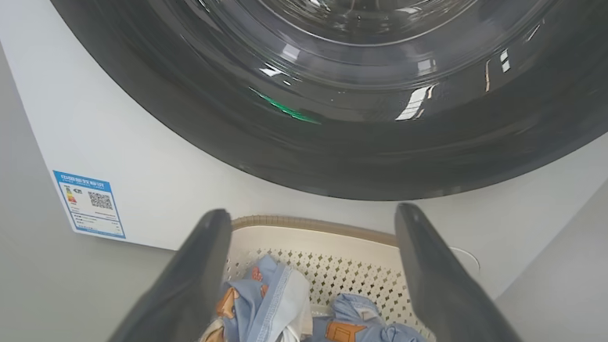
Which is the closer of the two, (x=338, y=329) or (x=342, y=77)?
(x=342, y=77)

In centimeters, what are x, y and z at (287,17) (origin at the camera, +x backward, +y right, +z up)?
(-34.0, -1.4, 13.4)

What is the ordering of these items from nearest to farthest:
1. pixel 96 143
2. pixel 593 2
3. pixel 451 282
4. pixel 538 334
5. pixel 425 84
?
1. pixel 451 282
2. pixel 593 2
3. pixel 425 84
4. pixel 96 143
5. pixel 538 334

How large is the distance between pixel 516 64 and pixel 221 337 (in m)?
0.372

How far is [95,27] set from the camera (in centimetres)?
30.3

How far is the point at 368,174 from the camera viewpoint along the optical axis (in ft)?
1.147

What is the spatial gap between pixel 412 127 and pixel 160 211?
0.323 m

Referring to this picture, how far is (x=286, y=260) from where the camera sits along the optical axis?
483 millimetres

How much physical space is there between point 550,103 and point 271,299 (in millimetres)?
321

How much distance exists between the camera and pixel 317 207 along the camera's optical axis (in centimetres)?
44.7

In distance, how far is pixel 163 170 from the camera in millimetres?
434

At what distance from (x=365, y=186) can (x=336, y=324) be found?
8.37 inches

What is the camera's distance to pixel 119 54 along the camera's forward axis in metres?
0.315

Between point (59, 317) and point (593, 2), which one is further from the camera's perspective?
point (59, 317)

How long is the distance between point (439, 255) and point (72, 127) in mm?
428

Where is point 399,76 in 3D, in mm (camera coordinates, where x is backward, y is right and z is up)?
(-338, 84, 83)

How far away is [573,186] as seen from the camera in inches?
15.12

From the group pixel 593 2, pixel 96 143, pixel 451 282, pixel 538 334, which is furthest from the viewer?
pixel 538 334

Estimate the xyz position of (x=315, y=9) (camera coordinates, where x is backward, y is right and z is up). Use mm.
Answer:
(-341, 11, 143)

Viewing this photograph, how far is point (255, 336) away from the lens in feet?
1.248

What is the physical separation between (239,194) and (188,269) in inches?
14.41

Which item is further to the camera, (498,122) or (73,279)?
(73,279)

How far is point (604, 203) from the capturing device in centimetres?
80.4
